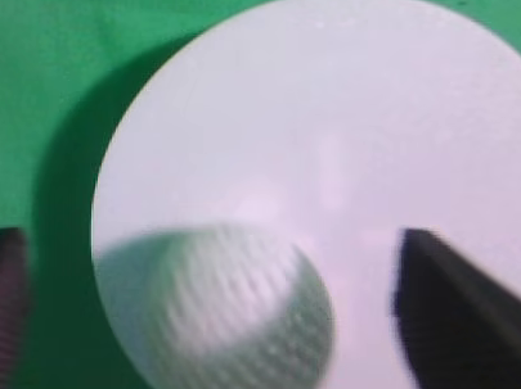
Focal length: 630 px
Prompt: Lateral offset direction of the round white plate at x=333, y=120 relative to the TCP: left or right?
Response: right

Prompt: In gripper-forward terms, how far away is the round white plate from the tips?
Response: 5.1 centimeters

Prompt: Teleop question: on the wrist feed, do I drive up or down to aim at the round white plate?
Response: up

